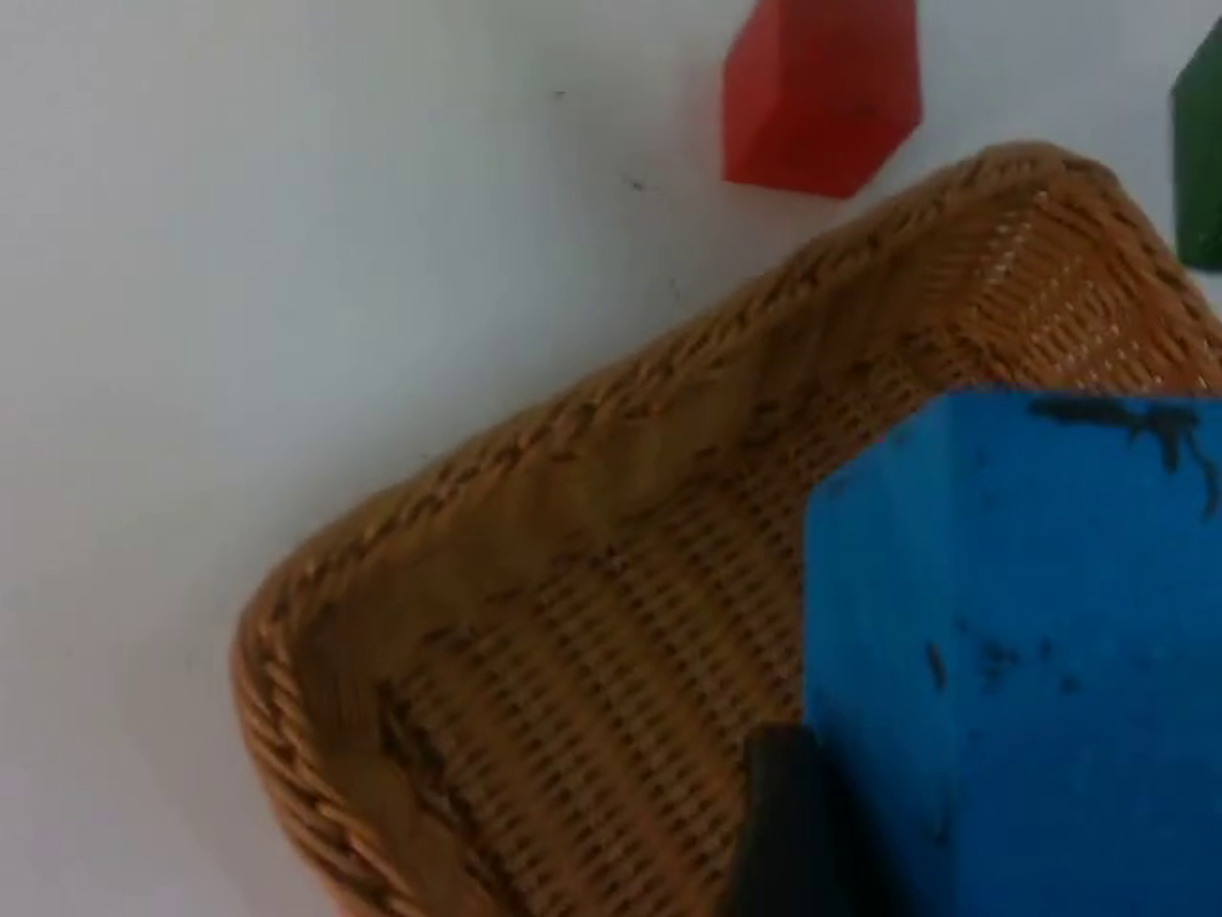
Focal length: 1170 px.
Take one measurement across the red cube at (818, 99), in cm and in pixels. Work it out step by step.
Actual span ≈ 6.9 cm
Endpoints: (722, 99), (921, 99)
Span in pixels = 921 - 722 = 199 px
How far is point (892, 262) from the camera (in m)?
0.339
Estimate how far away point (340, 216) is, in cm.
36.3
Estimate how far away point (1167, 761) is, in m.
0.085
